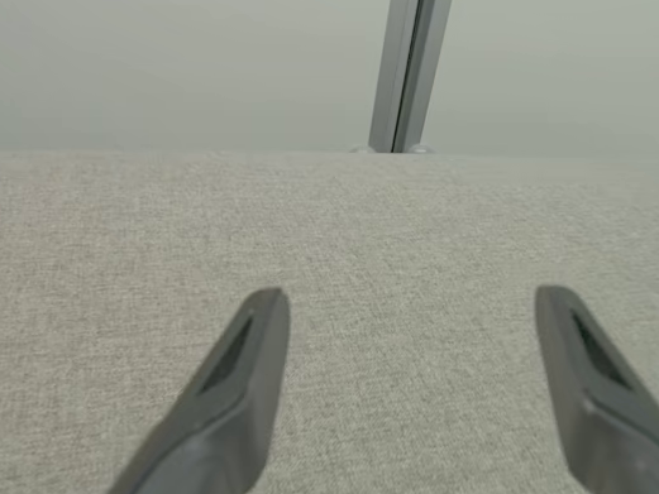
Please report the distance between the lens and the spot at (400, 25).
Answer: 23.7 in
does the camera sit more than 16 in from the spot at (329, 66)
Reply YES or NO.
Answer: YES
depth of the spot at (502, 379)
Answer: 7.9 in
